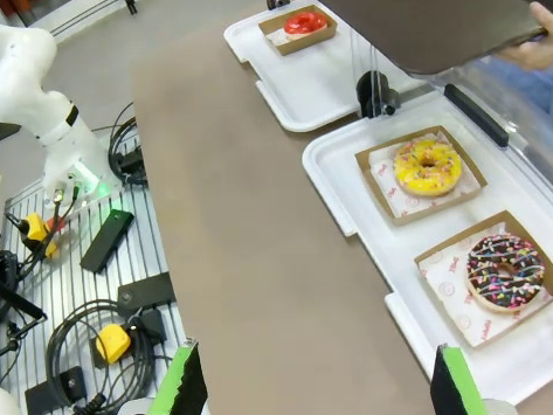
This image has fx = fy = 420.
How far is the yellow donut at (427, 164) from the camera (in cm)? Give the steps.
Real size ≈ 9.2 cm
Edges: (394, 168), (461, 168)
Size in the image = 461 - 394 = 67 px
Depth = focal length * real size / size in the image = 420 * 9.2 / 67 = 57.7 cm
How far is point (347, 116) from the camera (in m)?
0.68
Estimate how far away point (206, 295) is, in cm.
55.1
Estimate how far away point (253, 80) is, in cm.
79.8
